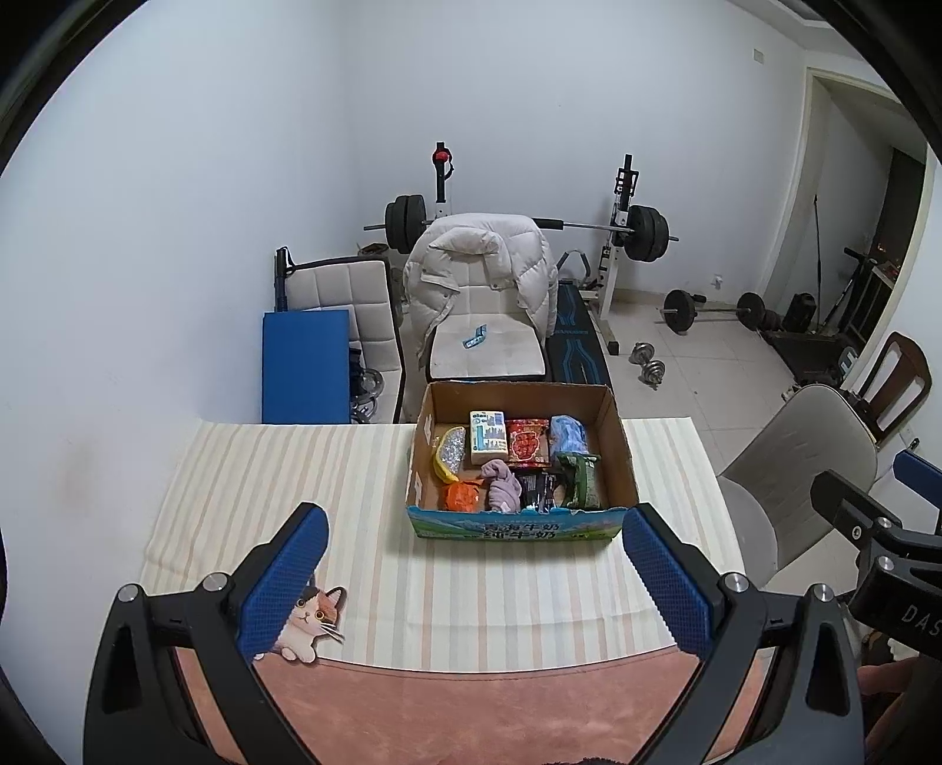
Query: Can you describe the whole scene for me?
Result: An open cardboard box filled with colourful packets and other small items sits on a table with a striped cloth, with dark gripper jaws with blue pads in the foreground. Behind the table are chairs, one with a pale padded jacket draped over it. The white-walled room also has a barbell on a rack, another barbell on the floor and some dumbbells.
Query: How far should the jaws open to grab the white-and-blue tissue pack at pixel (x=487, y=436)? (in cm) Digits only.
Result: 6.4
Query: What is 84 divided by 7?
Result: It's 12.
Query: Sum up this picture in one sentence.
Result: A robot gripper's jaws reach over a table with a striped cloth, where an open cardboard box holds an assortment of small packaged items and a rolled cloth.
Query: how far between the cat sticker at pixel (x=312, y=624) and the white-and-blue tissue pack at pixel (x=487, y=436)
(in cm) Digits only.
Result: 42.8
